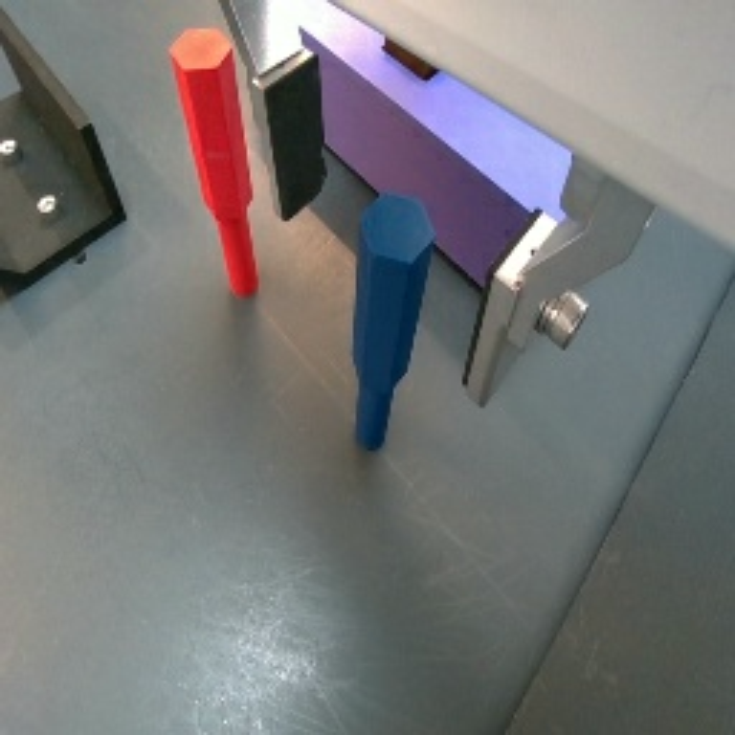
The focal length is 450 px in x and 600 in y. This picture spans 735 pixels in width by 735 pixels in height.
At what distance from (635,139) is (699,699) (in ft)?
0.458

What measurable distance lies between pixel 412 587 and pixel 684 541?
4.17 inches

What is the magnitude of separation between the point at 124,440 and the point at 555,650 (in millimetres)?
195

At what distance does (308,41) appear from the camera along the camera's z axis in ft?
0.851

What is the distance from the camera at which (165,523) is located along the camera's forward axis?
19.2cm

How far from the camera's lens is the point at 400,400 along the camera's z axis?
0.731ft

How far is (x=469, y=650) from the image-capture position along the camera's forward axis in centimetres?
17.8

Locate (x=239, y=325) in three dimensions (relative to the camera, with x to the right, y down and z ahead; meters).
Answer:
(-0.063, -0.016, 0.236)

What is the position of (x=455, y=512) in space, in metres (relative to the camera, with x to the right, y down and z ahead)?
(0.043, 0.049, 0.201)

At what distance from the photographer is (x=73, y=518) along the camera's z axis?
190mm

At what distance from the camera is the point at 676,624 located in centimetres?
15.2

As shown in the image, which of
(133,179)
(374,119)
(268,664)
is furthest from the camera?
(133,179)

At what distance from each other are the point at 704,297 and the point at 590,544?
151mm

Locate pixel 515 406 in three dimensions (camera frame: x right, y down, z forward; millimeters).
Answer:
(79, 15, 225)

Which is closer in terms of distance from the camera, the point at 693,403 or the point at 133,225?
the point at 693,403

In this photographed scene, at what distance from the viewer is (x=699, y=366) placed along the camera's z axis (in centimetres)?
22.6

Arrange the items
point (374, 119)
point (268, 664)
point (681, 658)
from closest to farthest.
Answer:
point (681, 658) < point (268, 664) < point (374, 119)

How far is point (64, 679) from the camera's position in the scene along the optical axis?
6.54 inches

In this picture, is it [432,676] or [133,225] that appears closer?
[432,676]

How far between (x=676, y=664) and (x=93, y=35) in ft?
1.468

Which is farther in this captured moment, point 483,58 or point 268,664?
point 268,664

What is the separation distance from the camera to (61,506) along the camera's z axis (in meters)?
0.192

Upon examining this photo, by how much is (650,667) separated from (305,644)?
12.1cm
